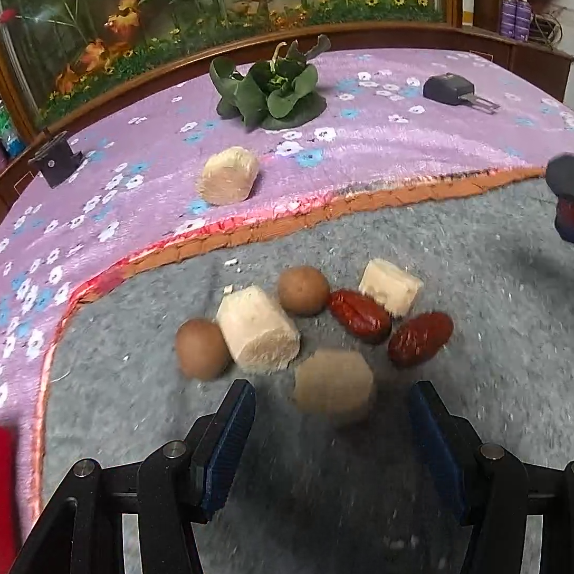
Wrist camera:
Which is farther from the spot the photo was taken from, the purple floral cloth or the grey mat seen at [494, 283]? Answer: purple floral cloth
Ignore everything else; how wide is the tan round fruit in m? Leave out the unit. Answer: 0.029
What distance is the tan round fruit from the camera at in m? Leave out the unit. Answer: 0.112
